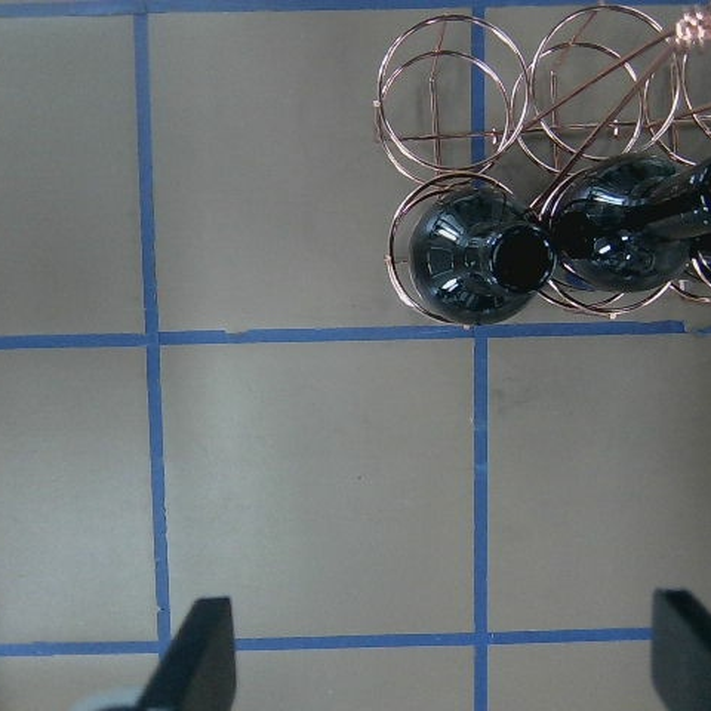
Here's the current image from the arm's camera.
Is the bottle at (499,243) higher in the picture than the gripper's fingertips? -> Yes.
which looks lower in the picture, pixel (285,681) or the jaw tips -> Pixel (285,681) is lower in the picture.
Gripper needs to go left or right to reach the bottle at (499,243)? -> Should be right.
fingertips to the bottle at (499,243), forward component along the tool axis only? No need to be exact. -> 10 cm ahead.
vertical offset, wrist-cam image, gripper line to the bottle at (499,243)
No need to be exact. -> Roughly 9 cm up.
